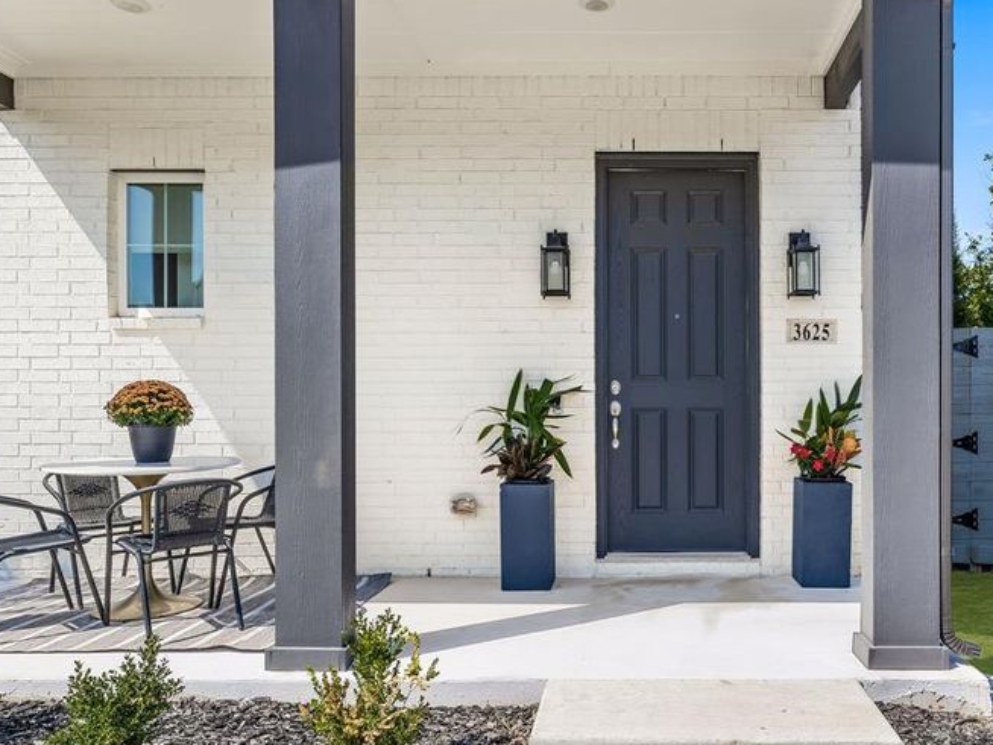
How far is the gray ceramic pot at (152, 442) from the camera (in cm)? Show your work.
Endpoints: (128, 434), (176, 434)
Physical size ≈ 22.1 cm
Size in pixels = 176 - 128 = 48 px
Focal length ≈ 880 px
Depth = focal length × physical size / size in pixels = 880 × 22.1 / 48 = 405.2 cm
